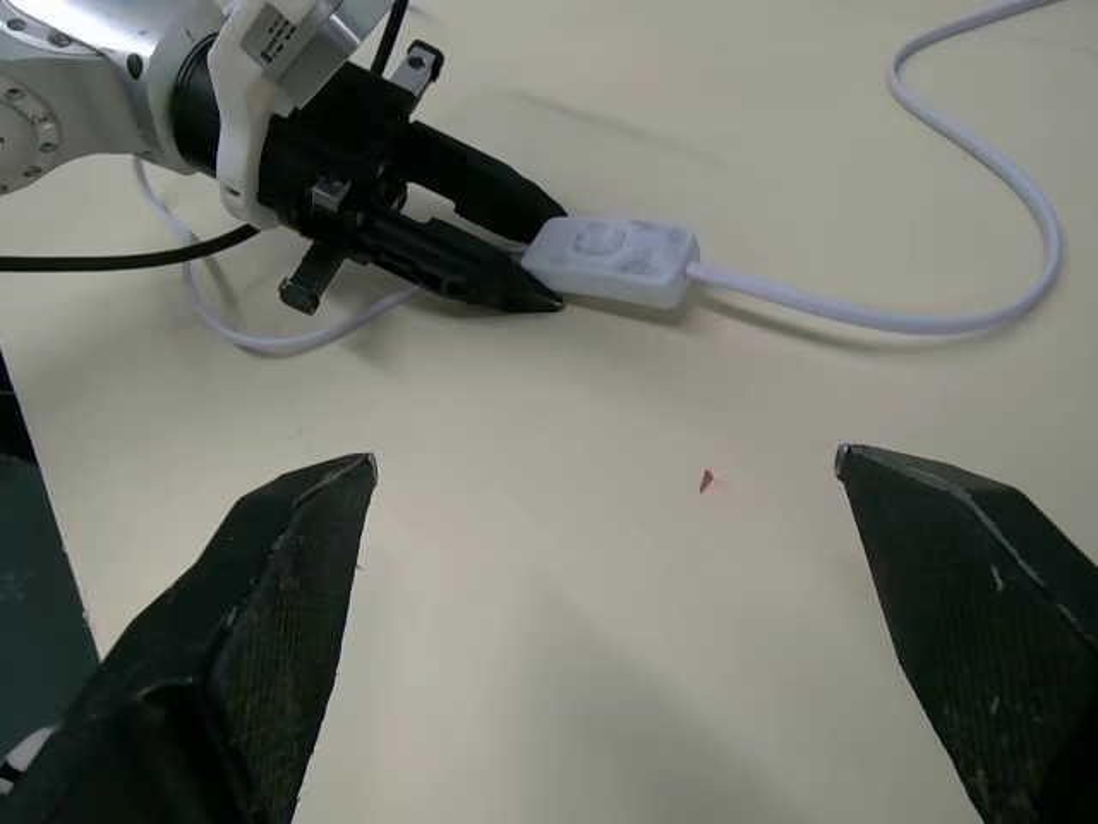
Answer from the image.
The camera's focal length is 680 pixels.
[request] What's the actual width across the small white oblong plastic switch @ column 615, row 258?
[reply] Looks like 1.1 in.
